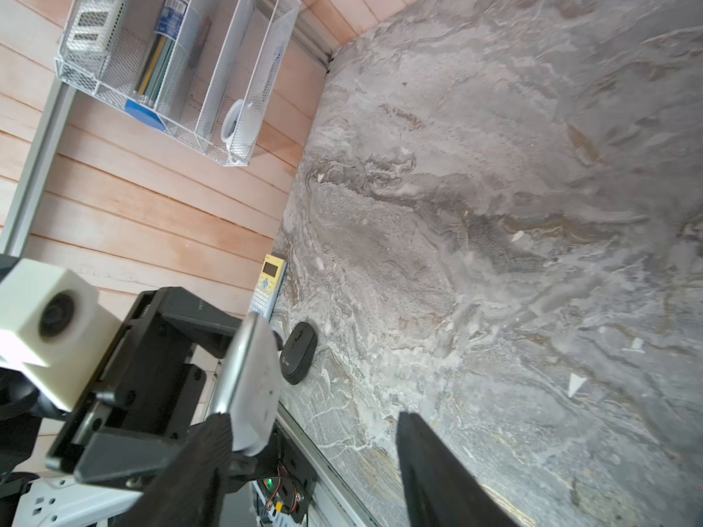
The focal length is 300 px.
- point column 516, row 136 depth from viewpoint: 349 millimetres
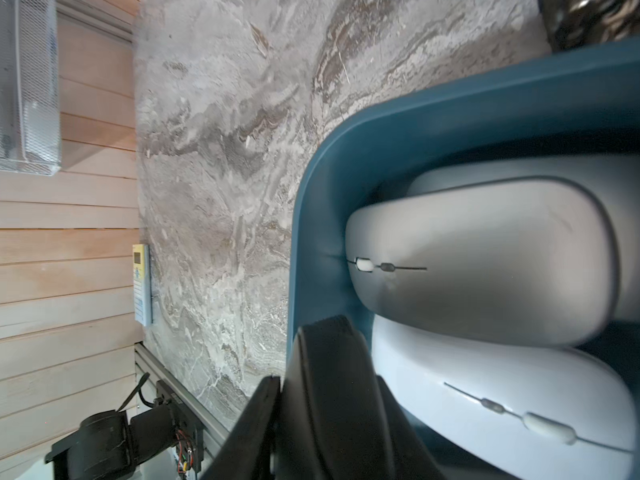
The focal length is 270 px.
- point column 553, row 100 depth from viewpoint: 78 millimetres
